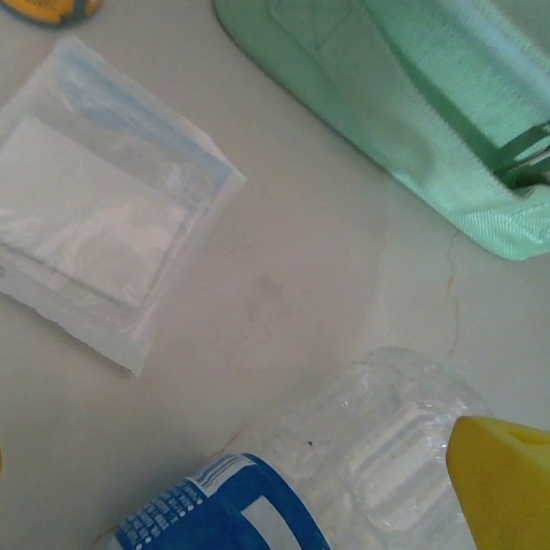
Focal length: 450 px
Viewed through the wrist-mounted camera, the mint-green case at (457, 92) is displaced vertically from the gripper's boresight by 60 mm up.
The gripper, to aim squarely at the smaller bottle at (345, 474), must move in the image down.
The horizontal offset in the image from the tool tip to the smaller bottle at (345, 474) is 36 mm right.
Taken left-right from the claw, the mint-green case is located 99 mm right.
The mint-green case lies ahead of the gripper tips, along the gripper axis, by 132 mm.
